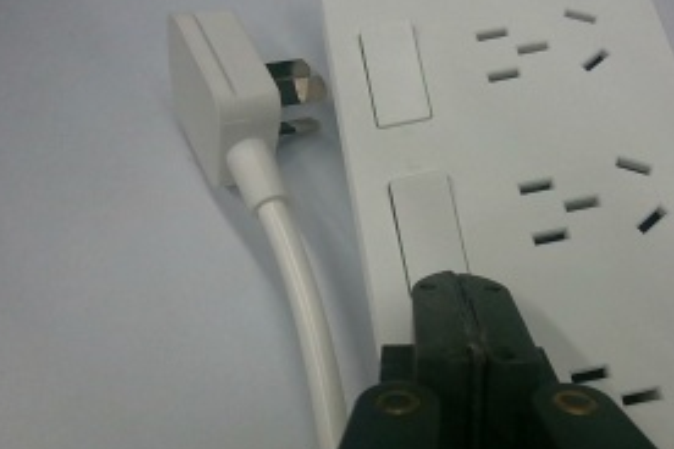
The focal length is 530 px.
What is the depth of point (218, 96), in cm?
12.0
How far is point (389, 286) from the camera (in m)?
0.117
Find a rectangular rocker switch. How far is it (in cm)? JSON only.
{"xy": [426, 225], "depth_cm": 11.9}
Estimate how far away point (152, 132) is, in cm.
15.9
